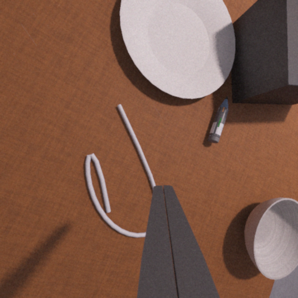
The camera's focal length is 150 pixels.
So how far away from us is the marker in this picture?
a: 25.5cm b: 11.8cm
a: 25.5cm
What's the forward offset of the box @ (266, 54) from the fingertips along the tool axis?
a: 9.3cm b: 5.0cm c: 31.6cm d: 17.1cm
d: 17.1cm
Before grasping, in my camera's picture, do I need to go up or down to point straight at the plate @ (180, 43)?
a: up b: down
a: up
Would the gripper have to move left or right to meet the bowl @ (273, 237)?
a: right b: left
a: right
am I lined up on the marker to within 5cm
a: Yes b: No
b: No
